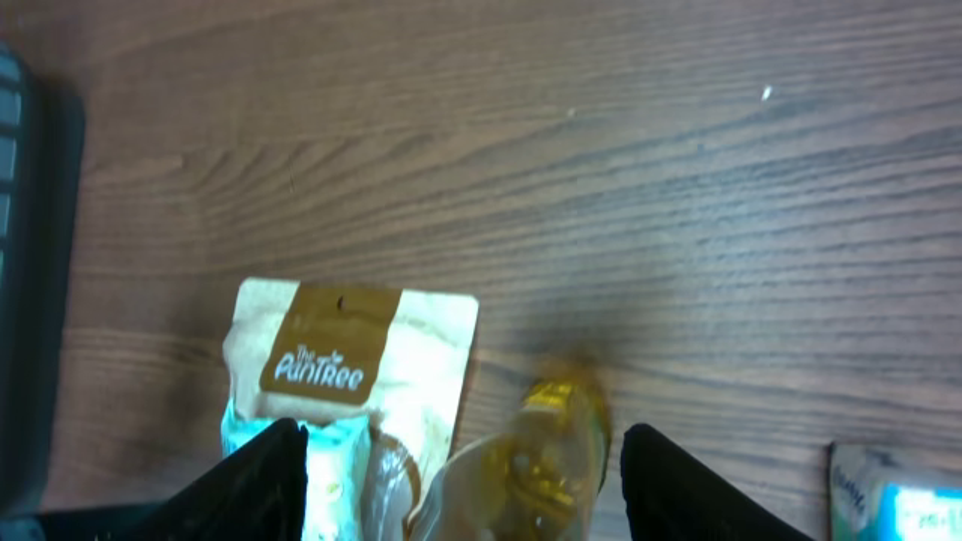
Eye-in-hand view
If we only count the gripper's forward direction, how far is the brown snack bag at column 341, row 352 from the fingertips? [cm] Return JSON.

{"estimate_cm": 14.4}

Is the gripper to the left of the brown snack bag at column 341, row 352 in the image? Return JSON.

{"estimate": false}

